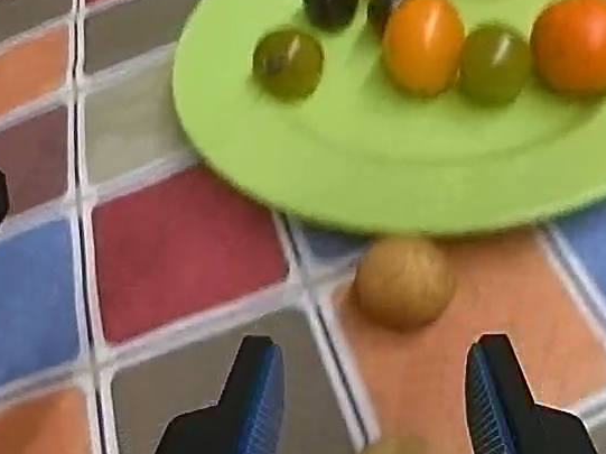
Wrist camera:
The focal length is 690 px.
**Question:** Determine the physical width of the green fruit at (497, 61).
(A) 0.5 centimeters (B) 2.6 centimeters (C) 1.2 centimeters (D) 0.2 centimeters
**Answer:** B

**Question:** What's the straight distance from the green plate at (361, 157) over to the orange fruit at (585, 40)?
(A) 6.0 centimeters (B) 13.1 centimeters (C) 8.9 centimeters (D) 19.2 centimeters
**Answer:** C

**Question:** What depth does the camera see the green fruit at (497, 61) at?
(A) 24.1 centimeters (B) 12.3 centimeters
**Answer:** A

